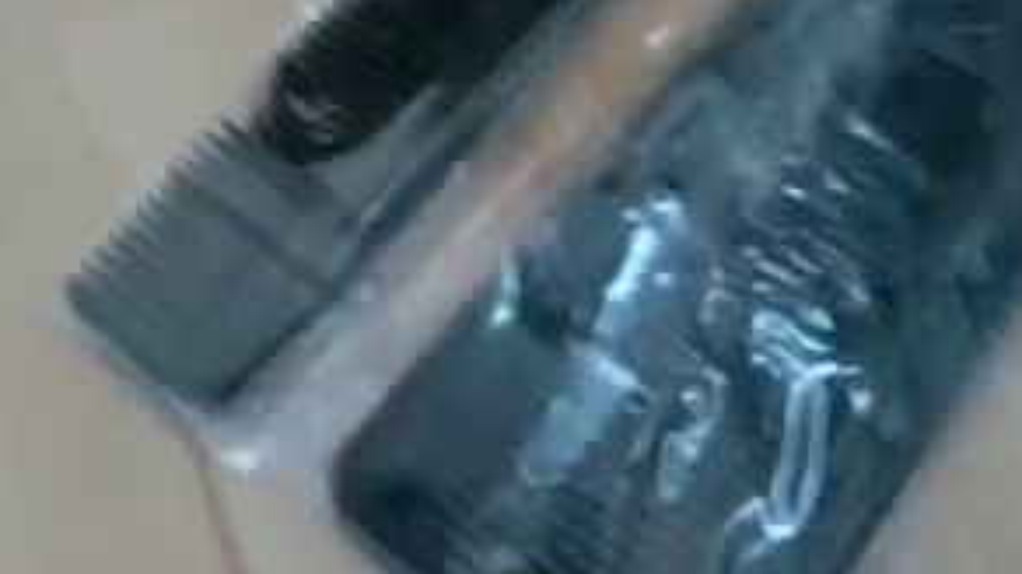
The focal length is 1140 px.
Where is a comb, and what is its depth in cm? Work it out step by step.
Position in the image: (649, 439)
Opposite edges: (649, 112), (990, 339)
Size in the image = √((990 - 649)² + (339 - 112)²) = 410 px
Physical size ≈ 4.7 cm
Distance from the camera = focal length × physical size / size in the image = 1140 × 4.7 / 410 = 13.1 cm
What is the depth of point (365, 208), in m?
0.141
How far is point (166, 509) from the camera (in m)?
0.135
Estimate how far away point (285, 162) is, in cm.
14.5
